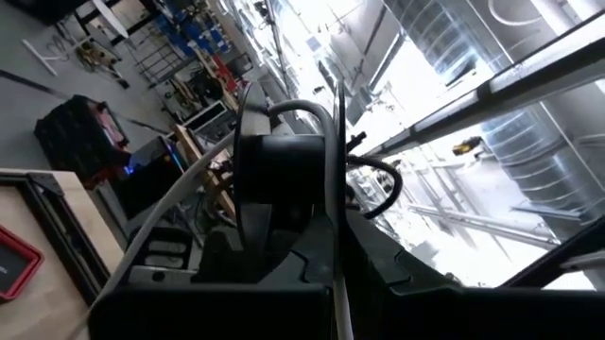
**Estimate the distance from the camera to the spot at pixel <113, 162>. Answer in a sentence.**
That's 2.0 meters.

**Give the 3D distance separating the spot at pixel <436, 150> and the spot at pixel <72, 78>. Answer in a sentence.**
They're about 4.2 meters apart.

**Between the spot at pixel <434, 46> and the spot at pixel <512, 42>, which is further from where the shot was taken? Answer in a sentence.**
The more distant is the spot at pixel <434, 46>.

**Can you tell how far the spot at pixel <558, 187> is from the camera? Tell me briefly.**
Approximately 2.2 meters.

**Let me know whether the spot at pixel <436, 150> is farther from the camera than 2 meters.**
yes

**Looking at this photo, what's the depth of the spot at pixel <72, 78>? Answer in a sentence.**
It's about 3.1 meters away.

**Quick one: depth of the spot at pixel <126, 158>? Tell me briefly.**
Roughly 2.1 meters from the viewpoint.

